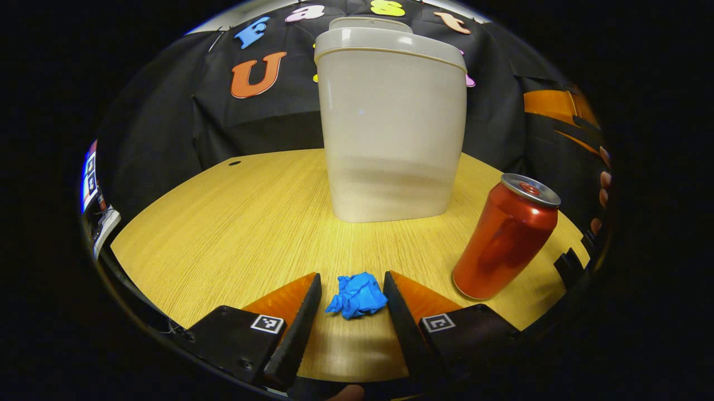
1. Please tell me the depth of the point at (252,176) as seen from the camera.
approximately 42.3 centimetres
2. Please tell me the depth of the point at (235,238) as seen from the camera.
approximately 20.7 centimetres
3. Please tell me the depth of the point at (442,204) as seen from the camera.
approximately 24.4 centimetres
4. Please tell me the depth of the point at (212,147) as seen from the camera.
approximately 62.9 centimetres
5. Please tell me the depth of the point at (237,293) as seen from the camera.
approximately 13.1 centimetres
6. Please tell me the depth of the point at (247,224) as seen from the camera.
approximately 23.6 centimetres
